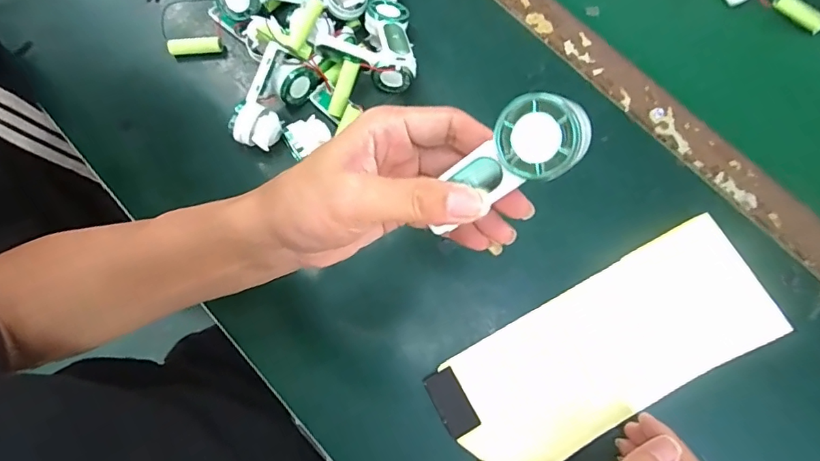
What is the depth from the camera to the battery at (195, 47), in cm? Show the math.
Opposite edges: (167, 49), (223, 45)
True size parallel to the image plane: about 5.6 cm
Apparent size = sqrt((223 - 167)^2 + (49 - 45)^2) = 56 px
Focal length: about 490 px
Distance = focal length * true size / apparent size = 490 * 5.6 / 56 = 49.0 cm
